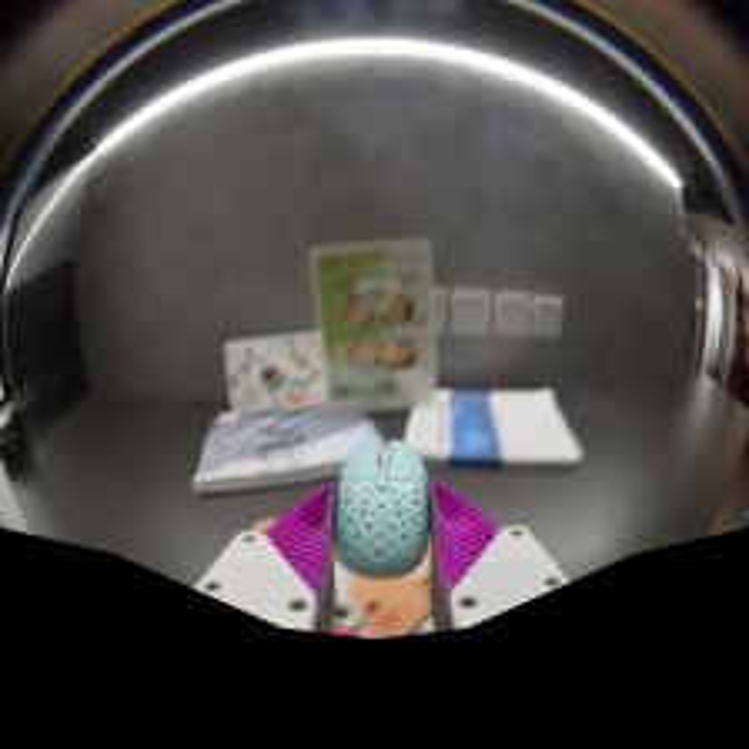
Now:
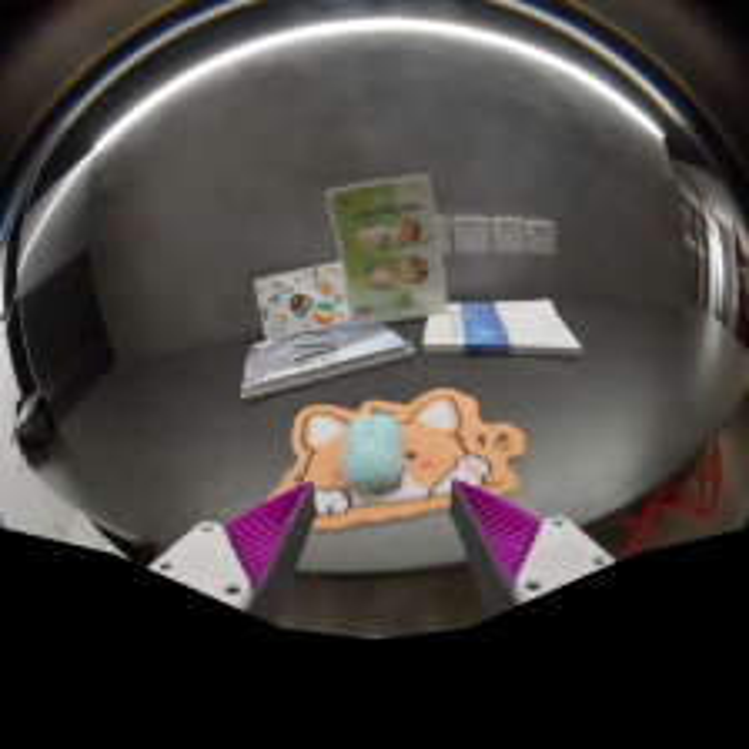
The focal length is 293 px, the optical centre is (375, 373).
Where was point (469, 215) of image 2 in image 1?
[471, 290]
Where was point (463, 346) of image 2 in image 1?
[448, 455]
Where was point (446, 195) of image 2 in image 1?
[447, 263]
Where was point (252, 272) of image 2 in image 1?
[226, 331]
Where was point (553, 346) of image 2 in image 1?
[549, 457]
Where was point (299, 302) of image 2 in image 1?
[270, 375]
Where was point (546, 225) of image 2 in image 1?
[554, 305]
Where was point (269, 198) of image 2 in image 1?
[250, 250]
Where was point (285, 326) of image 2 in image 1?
[254, 399]
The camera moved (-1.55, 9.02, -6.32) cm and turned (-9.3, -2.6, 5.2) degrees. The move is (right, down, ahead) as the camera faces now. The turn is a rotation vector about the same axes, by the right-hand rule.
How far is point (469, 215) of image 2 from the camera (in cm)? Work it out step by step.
Same point in image 1: (471, 290)
Lens distortion: too large to triangulate
Depth by eye: about 59.8 cm
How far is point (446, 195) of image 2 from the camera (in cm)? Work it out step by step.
Same point in image 1: (447, 263)
Lens distortion: too large to triangulate
Depth by eye: about 57.5 cm
